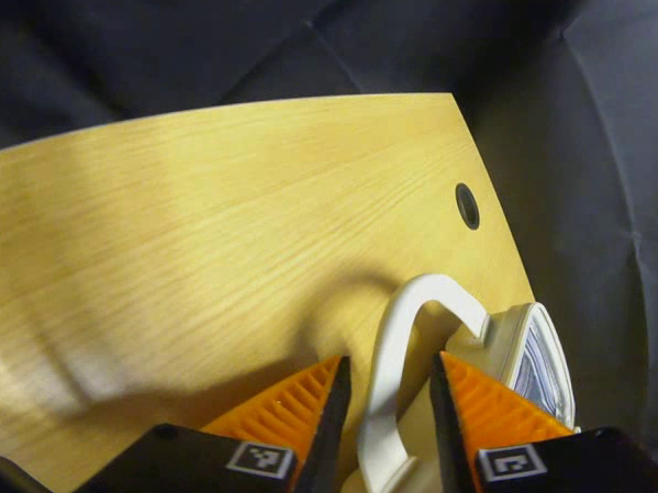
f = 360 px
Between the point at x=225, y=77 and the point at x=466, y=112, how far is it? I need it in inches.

Approximately 14.6 inches

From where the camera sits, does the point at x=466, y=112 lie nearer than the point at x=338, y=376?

Nope

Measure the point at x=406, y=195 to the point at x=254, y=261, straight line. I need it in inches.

Approximately 5.1 inches

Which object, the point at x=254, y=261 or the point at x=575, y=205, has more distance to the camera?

The point at x=575, y=205

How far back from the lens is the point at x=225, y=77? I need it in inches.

Approximately 18.6 inches

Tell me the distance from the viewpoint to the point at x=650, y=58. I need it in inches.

Approximately 8.4 inches

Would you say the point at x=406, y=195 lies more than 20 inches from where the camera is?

Nope

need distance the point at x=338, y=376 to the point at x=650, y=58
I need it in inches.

Approximately 18.9 inches

